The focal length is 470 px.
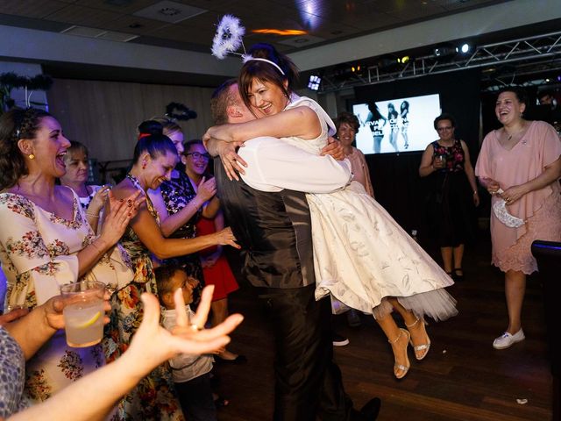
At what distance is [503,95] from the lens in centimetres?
306

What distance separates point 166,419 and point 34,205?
1.14 m

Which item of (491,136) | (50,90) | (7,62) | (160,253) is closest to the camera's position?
(160,253)

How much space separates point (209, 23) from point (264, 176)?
21.1ft

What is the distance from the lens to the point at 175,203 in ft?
9.67

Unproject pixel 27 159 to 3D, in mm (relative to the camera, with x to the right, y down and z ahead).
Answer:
(-1021, -207, 1896)

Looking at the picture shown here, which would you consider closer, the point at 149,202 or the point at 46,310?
the point at 46,310

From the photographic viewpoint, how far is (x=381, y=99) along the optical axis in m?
9.55

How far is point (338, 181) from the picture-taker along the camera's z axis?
1.66m

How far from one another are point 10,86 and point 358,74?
646 cm

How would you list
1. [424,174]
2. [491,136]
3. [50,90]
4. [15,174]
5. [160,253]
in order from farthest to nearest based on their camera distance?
[50,90]
[424,174]
[491,136]
[160,253]
[15,174]

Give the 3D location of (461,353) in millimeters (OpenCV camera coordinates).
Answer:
(1245, 986, 3230)

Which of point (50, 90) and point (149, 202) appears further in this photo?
point (50, 90)

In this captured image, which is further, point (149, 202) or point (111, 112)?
point (111, 112)

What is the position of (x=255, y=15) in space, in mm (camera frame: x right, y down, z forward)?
(-381, -2973, 7160)

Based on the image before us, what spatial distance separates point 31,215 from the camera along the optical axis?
1.78m

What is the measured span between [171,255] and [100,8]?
17.0 ft

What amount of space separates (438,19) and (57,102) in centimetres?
697

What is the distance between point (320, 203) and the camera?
1.72 metres

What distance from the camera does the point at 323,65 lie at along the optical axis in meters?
9.96

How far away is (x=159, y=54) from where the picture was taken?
8.71 m

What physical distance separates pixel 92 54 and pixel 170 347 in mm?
7979

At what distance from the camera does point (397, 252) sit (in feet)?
5.58
